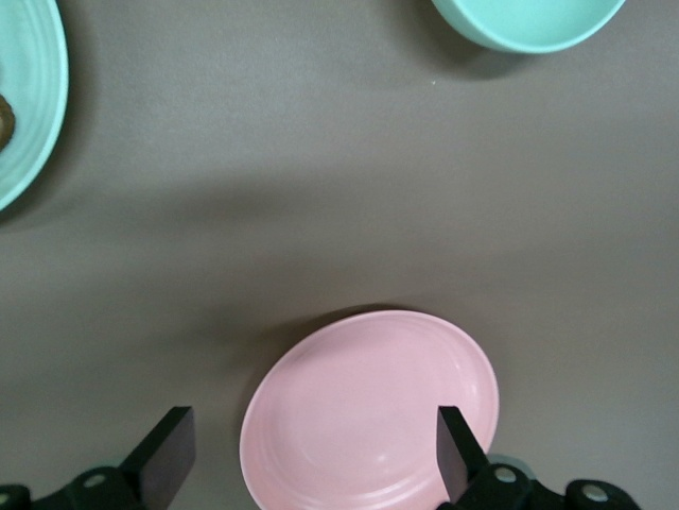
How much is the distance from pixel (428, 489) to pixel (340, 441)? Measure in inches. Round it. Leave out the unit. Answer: 4
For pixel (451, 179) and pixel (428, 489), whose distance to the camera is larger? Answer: pixel (428, 489)
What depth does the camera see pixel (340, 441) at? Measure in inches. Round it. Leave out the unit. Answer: 13
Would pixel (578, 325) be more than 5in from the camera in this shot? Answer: Yep
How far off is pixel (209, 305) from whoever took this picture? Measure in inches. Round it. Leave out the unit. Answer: 11
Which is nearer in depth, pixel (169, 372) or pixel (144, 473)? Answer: pixel (144, 473)
